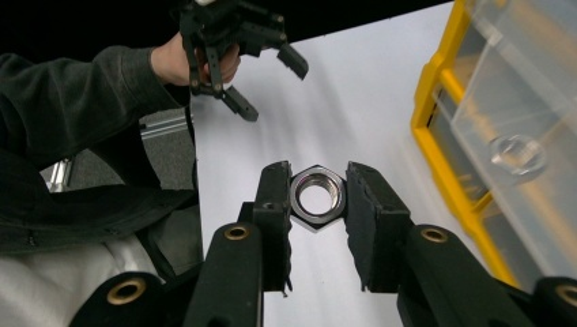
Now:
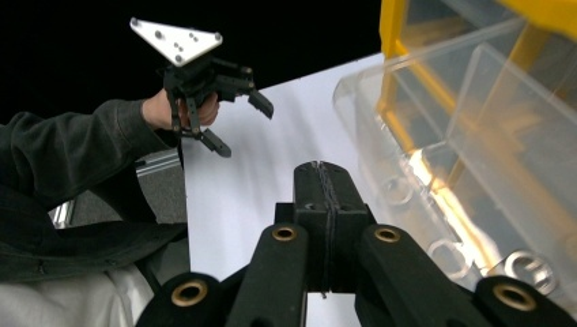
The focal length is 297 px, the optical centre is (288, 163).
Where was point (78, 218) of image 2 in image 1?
[76, 180]
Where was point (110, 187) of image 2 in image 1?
[112, 148]
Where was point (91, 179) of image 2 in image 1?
[92, 137]
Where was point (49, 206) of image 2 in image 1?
[42, 165]
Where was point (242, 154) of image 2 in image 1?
[261, 120]
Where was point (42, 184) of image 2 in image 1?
[35, 140]
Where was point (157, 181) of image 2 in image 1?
[157, 147]
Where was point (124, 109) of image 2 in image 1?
[129, 58]
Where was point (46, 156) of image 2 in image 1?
[39, 107]
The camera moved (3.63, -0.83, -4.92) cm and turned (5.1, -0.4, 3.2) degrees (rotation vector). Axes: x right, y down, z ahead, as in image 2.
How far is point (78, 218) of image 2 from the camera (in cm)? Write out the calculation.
Match in image 1: (76, 180)
Lens distortion: small
Corrected for the turn = (76, 180) rotated by (-5.1, 0.4, -3.2) degrees = (79, 218)
Shift in x = 79 - 78 = 1 px, too small to triangulate
Depth ≈ 121.3 cm
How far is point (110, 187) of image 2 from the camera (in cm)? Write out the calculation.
Match in image 1: (112, 148)
Lens distortion: small
Corrected for the turn = (112, 148) rotated by (-5.1, 0.4, -3.2) degrees = (115, 184)
Shift in x = 115 - 110 = 5 px, too small to triangulate
Depth ≈ 54.0 cm
